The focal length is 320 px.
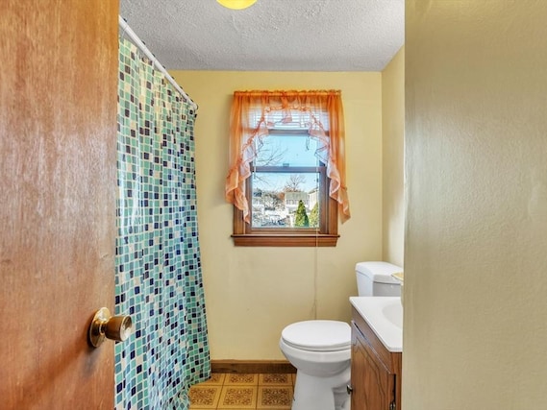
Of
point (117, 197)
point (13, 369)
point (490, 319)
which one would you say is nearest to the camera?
point (13, 369)

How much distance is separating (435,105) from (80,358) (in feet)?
2.95

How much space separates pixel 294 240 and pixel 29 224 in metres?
1.98

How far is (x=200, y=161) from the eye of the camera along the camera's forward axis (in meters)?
2.37

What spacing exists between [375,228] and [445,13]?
6.00ft

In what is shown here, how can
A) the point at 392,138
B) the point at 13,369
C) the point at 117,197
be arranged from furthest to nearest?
the point at 392,138, the point at 117,197, the point at 13,369

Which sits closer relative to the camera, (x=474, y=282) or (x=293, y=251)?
(x=474, y=282)

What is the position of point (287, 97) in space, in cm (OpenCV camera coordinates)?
(10, -77, 229)

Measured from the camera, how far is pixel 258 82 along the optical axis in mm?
2354

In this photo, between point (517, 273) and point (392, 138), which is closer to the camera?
point (517, 273)

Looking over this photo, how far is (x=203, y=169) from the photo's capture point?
237 centimetres

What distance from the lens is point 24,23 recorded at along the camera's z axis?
1.45 ft

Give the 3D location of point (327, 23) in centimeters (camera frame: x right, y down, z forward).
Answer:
(29, -100, 176)

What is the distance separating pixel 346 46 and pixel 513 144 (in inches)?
69.1

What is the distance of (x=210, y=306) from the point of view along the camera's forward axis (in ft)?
7.83

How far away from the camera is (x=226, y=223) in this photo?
237 centimetres

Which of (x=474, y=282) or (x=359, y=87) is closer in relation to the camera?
(x=474, y=282)

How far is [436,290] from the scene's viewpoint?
2.39 ft

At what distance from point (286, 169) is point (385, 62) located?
39.1 inches

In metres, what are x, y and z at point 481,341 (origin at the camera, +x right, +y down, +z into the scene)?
(0.36, 0.24, 0.57)

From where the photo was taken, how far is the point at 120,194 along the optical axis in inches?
48.8

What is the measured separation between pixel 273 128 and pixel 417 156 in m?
1.60

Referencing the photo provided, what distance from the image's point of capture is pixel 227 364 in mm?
2367
